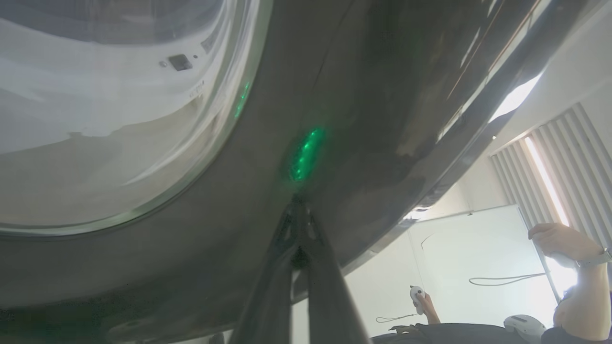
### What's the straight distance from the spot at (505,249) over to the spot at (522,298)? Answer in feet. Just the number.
0.9

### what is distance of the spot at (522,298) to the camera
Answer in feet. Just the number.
4.3

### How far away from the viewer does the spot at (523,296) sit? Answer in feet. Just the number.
4.3

